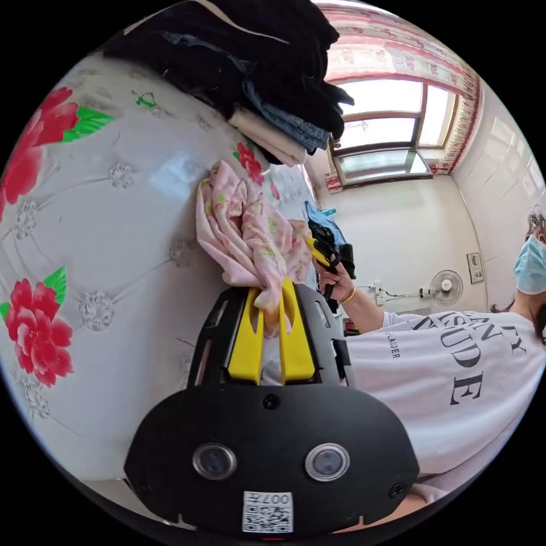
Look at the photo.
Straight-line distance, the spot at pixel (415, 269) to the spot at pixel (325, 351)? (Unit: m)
2.45

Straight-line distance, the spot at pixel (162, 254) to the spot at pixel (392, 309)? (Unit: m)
2.39

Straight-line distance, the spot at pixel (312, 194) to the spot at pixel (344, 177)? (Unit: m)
0.57

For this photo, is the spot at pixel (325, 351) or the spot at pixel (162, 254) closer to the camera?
spot at pixel (325, 351)

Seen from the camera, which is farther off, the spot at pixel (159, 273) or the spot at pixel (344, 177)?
spot at pixel (344, 177)

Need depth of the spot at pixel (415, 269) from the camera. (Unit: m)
1.64

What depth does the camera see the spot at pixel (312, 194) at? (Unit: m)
1.73

